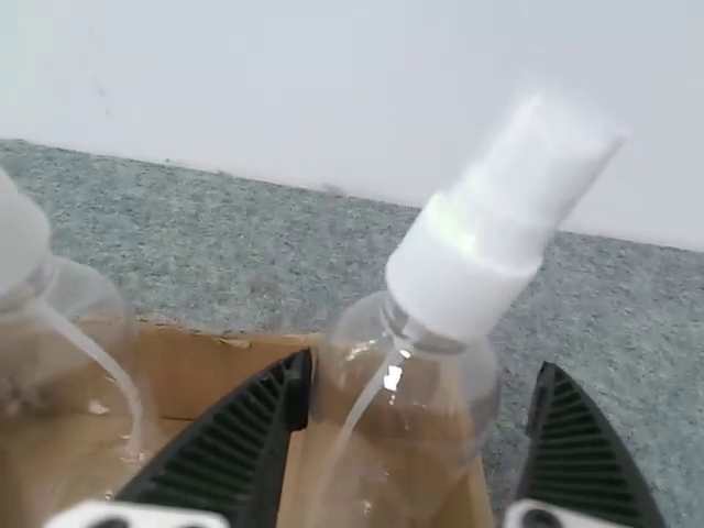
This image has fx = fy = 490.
1. quick q: the spot at [151, 105] under 13 cm from the cam? Reply YES or NO.
NO
2. Work out how far the spot at [112, 253] is from the camera's viewpoint.
~24.1 cm
3. Tell me which of the spot at [232, 340] and the spot at [318, 292] sits nearer to the lens.
The spot at [232, 340]
